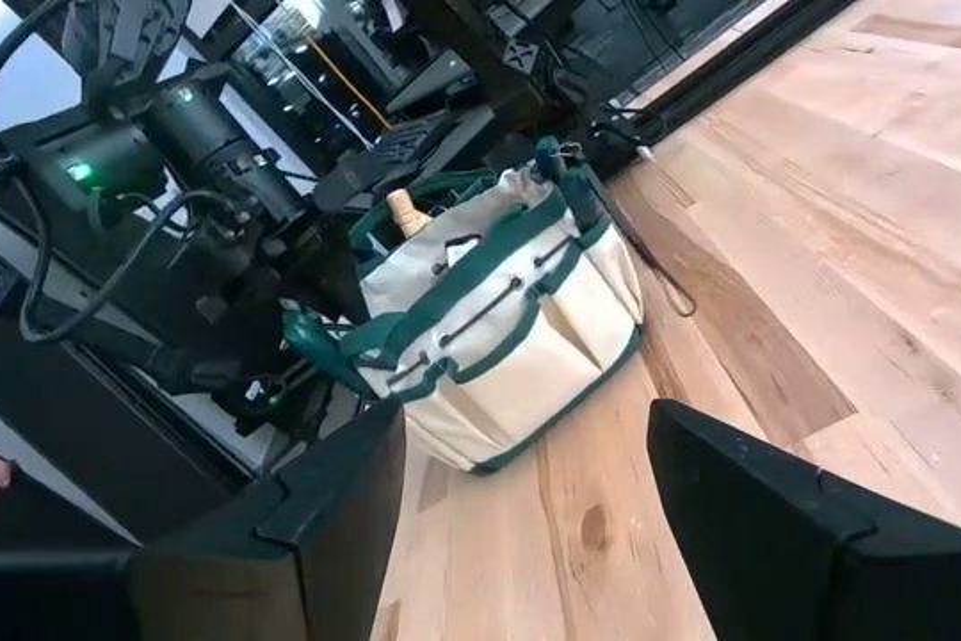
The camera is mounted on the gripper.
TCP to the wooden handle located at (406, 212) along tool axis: 14 in.
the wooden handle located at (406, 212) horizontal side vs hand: Left.
